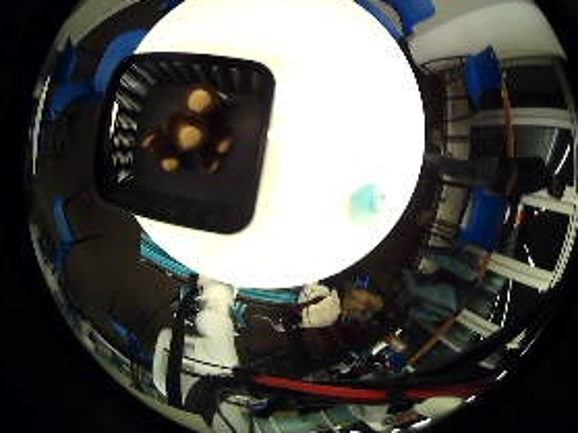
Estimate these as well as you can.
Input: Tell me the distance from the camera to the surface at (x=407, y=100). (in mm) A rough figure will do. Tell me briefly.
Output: Somewhere near 348mm.
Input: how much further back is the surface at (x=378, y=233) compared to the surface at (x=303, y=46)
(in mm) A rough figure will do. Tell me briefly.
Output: Roughly 268mm.
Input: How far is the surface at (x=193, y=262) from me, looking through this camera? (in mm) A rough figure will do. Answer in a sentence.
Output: It's 411mm away.
